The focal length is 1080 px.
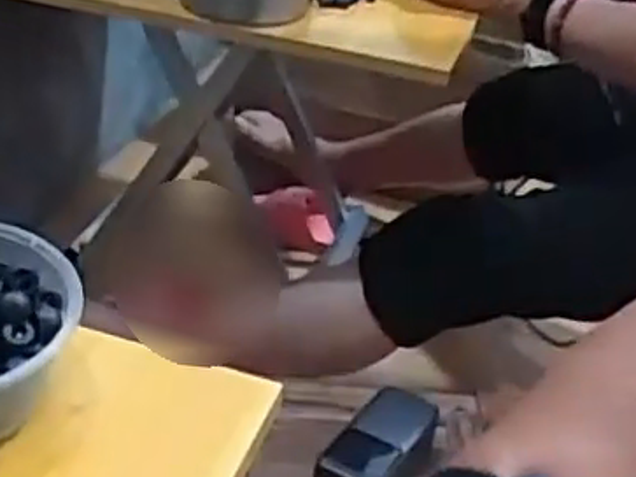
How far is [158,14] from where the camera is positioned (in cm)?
98.4

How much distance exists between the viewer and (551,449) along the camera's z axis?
0.323 meters

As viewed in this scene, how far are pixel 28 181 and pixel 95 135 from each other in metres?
0.128

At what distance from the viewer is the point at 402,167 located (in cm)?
163.1

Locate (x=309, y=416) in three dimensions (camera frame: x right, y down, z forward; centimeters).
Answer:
(-0.8, 15.6, 95.1)

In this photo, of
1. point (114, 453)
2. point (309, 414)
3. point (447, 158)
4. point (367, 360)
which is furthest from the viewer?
point (447, 158)

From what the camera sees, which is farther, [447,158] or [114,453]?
[447,158]

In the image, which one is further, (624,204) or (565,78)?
(565,78)

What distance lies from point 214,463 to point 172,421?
45 millimetres

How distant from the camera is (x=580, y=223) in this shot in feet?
3.471

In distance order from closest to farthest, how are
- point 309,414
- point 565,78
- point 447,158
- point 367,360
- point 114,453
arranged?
point 114,453, point 309,414, point 367,360, point 565,78, point 447,158

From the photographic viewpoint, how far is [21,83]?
4.697ft

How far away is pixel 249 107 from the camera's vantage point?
1661mm

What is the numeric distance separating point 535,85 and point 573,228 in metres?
0.379

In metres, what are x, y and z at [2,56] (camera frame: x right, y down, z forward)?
(-0.405, -0.234, 1.355)

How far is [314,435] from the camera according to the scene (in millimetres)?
944

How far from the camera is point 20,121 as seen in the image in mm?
1496

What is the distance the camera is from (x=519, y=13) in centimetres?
105.3

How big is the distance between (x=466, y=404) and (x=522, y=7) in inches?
14.86

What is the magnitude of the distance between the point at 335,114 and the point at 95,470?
4.108ft

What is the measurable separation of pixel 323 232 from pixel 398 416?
0.716m

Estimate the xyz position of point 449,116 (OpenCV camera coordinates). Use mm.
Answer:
(183, -172, 1554)
